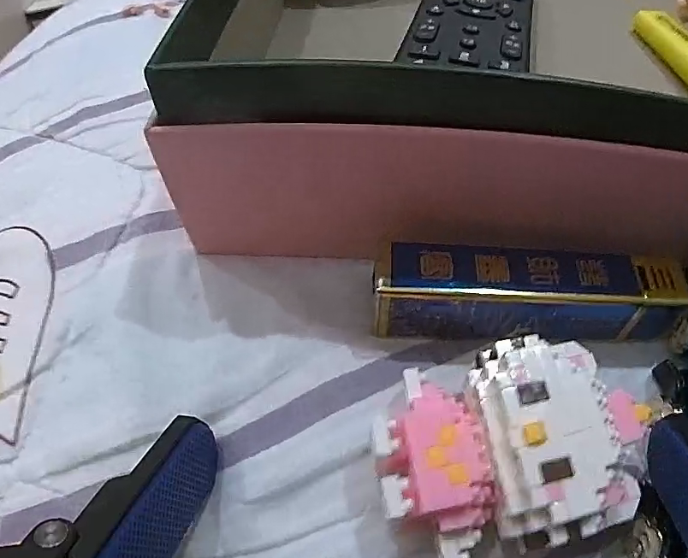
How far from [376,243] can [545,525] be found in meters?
0.08

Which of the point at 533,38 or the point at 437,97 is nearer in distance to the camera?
the point at 437,97

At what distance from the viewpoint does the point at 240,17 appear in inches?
5.72

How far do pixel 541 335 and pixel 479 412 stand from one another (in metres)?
0.04

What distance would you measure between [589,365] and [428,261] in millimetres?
42

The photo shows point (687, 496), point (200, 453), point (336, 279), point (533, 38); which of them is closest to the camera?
point (687, 496)

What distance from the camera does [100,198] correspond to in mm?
150

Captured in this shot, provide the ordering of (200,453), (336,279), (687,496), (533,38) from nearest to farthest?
(687,496) → (200,453) → (336,279) → (533,38)

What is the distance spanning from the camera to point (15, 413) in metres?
0.11

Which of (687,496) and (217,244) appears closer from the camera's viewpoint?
(687,496)

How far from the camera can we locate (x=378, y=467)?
0.10 meters

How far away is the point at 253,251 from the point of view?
0.448 ft

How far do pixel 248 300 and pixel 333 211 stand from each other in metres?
0.03

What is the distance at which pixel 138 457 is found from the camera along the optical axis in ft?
0.36

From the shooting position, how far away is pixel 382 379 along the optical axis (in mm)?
120

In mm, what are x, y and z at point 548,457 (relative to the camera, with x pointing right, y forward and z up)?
(36, 86, -33)

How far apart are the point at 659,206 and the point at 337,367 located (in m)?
0.09

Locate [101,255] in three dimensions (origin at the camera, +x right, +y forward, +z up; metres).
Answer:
(-0.069, 0.139, 0.006)

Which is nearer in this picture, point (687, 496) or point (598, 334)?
point (687, 496)

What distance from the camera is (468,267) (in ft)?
0.38

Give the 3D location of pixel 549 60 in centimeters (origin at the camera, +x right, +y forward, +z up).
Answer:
(7.7, 17.9, 8.5)

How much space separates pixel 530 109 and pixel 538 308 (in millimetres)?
46

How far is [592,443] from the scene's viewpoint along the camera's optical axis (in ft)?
0.28
